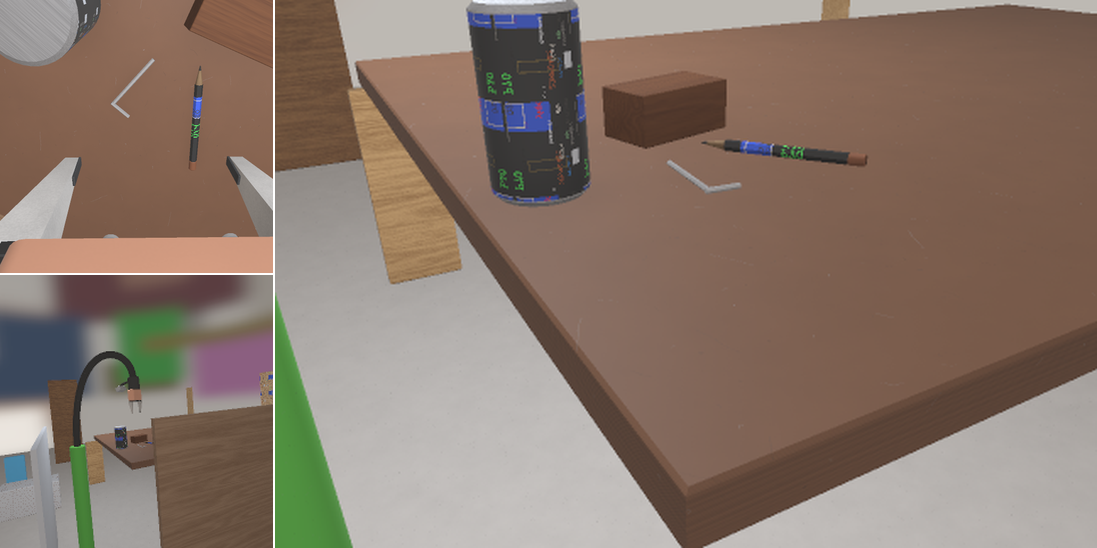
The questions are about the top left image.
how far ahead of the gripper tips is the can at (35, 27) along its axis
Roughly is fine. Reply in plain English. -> Looking down the gripper's axis, the fingertips are behind the can at (35, 27) by 6 centimetres.
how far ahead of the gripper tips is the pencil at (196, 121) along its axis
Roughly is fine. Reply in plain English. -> Looking down the gripper's axis, the fingertips are behind the pencil at (196, 121) by 18 centimetres.
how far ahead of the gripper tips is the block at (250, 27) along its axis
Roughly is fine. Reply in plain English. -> Looking down the gripper's axis, the fingertips are behind the block at (250, 27) by 14 centimetres.
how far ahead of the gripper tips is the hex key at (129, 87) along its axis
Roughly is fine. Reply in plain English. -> Looking down the gripper's axis, the fingertips are behind the hex key at (129, 87) by 18 centimetres.
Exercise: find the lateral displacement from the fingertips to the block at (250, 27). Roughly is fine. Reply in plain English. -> The left/right gap between the gripper fingers and the block at (250, 27) measures 9 centimetres right.
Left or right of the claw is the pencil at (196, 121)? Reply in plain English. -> From the hand's current position, the pencil at (196, 121) is to the right.
